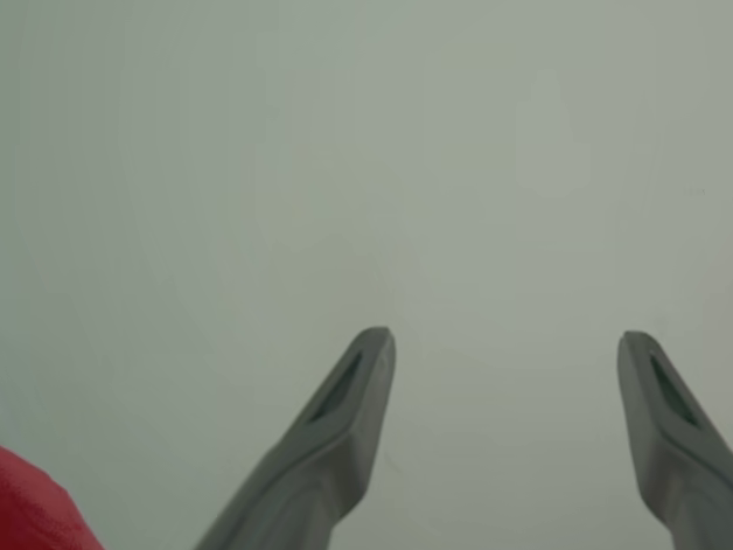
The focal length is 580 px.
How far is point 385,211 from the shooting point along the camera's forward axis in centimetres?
61.5

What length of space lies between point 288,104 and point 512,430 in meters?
0.416

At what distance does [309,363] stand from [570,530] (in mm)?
349

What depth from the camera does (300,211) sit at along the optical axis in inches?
26.01

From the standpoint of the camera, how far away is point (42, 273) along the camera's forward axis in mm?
850

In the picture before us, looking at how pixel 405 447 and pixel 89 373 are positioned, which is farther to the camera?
pixel 89 373

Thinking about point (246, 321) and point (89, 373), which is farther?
point (89, 373)

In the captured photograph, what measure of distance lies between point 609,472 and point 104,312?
647 mm

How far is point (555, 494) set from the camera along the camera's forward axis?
22.81 inches

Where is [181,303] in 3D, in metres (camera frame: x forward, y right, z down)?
(0.756, -0.214, 0.035)

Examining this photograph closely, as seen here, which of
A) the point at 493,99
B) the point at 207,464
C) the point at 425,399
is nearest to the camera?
the point at 493,99

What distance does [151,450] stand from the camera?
2.699 ft

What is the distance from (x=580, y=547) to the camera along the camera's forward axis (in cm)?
57.6

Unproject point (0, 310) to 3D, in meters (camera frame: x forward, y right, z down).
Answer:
(0.899, -0.481, 0.050)

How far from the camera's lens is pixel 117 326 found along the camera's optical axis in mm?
808

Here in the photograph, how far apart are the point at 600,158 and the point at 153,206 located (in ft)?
1.691

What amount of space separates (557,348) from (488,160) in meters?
0.200

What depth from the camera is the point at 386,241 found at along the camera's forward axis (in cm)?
62.0

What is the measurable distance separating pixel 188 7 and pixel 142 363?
42.3 centimetres

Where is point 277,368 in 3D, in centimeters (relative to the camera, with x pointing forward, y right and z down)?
(71.1, -10.1, 11.0)

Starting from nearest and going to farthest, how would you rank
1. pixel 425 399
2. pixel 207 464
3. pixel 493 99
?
pixel 493 99 < pixel 425 399 < pixel 207 464

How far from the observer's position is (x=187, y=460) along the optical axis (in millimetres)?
800

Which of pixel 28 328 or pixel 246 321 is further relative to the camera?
pixel 28 328
